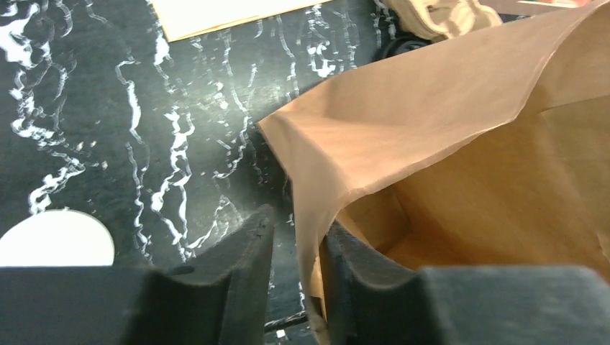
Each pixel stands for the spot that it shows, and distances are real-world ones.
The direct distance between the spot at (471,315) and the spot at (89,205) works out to 0.37m.
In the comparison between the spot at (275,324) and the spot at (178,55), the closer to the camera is the spot at (178,55).
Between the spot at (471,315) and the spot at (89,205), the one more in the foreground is the spot at (471,315).
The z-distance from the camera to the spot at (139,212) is 0.34m.
